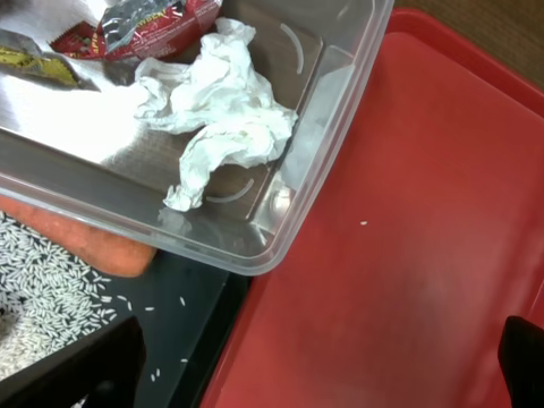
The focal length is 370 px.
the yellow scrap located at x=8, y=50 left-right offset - left: 16.8 cm
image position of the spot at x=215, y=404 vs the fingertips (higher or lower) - lower
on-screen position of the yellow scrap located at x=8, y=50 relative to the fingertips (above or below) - above
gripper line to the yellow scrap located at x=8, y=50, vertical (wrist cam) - up: 6.1 cm
